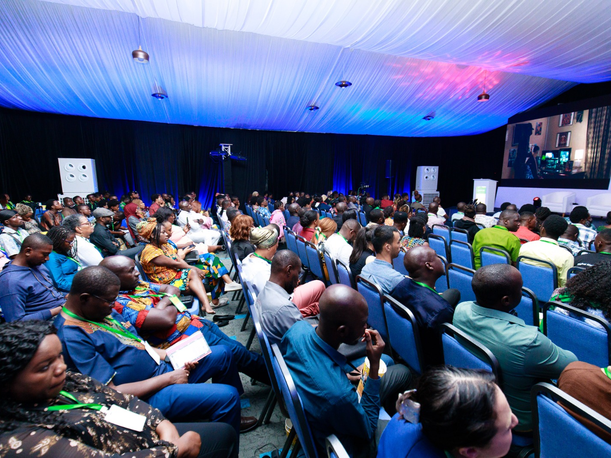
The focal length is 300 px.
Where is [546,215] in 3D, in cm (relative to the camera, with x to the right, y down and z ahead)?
(421, -24, 521)

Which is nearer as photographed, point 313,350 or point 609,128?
point 313,350

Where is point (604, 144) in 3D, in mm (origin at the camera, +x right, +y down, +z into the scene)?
(8919, -2520, 8902)

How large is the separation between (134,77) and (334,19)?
602 cm

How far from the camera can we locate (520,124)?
11.4 m

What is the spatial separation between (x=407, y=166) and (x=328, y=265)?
15554 millimetres

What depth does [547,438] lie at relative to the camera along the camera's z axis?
109cm

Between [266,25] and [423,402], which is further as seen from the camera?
[266,25]

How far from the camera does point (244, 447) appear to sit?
1950mm

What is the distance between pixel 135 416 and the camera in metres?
1.25

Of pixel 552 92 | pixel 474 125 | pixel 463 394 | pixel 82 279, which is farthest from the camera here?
pixel 474 125

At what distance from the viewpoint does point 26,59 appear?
22.8 feet

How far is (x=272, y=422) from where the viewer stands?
216cm

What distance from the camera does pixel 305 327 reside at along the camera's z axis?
4.63 feet

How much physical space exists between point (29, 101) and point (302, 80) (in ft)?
27.2

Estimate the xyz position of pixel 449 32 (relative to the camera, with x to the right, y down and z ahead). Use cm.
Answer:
(249, -341, 519)

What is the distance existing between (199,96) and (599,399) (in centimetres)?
1079

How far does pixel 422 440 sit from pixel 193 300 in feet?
9.40

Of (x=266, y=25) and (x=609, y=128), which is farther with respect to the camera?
(x=609, y=128)

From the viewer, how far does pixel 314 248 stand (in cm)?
360

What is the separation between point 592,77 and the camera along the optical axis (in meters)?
8.43

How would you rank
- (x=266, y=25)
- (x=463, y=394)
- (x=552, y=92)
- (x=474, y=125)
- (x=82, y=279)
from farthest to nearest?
(x=474, y=125) > (x=552, y=92) > (x=266, y=25) > (x=82, y=279) > (x=463, y=394)

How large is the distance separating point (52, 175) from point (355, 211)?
1146cm
